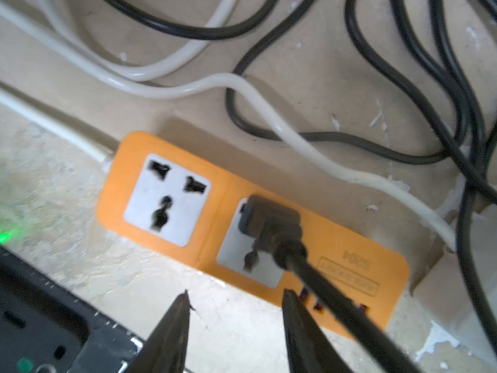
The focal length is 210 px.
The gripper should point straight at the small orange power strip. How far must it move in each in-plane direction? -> left: 1.2in, up: 1.4in
